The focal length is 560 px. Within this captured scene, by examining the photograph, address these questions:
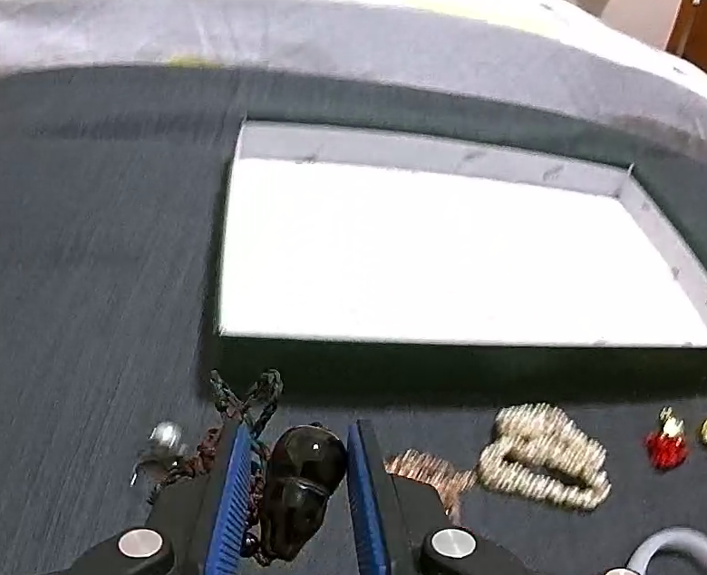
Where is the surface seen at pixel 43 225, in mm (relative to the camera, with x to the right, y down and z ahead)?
(-190, -39, 304)

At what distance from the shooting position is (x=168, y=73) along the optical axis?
52.7 cm

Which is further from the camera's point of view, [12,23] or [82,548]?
[12,23]

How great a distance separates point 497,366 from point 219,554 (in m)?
0.198

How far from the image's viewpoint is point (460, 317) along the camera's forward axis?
30.4 centimetres

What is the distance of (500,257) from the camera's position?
0.352 metres

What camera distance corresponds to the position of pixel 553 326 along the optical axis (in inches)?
12.31

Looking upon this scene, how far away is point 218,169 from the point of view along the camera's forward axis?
1.242ft

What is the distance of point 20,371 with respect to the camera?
0.739 ft

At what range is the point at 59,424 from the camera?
0.210 metres

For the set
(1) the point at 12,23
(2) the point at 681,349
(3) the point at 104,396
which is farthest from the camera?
(1) the point at 12,23

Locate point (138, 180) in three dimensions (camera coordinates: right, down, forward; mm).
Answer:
(-144, -74, 354)

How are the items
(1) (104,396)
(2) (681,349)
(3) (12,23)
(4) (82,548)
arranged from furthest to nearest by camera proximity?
(3) (12,23), (2) (681,349), (1) (104,396), (4) (82,548)

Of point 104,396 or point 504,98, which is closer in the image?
point 104,396

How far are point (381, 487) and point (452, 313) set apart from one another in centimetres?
22.0

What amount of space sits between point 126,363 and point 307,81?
0.406 m

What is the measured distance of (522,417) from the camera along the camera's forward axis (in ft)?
0.808

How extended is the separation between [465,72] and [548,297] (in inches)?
14.59

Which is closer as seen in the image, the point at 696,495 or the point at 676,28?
the point at 696,495

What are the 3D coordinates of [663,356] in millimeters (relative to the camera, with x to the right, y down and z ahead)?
(172, 37, 272)

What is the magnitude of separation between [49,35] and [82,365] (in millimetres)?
516

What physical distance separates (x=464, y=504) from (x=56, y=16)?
65.8 cm

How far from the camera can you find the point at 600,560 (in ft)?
0.675
